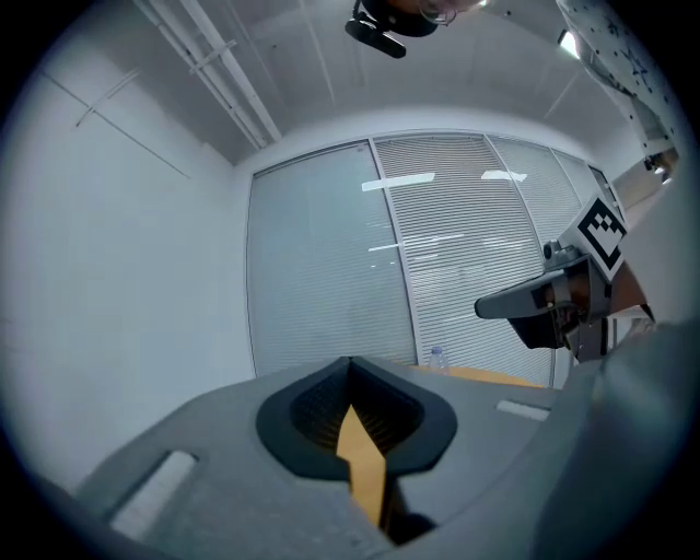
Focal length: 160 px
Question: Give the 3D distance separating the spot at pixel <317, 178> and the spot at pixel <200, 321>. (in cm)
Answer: about 130.6 centimeters

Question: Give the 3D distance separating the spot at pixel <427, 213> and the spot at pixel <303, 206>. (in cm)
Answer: about 85.2 centimeters

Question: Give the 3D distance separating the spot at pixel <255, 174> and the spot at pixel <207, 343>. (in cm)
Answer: about 144.3 centimeters

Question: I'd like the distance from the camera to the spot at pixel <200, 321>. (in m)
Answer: about 0.841 meters

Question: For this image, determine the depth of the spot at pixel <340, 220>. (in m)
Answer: about 1.048 meters

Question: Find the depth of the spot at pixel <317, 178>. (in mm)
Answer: about 1131 millimeters

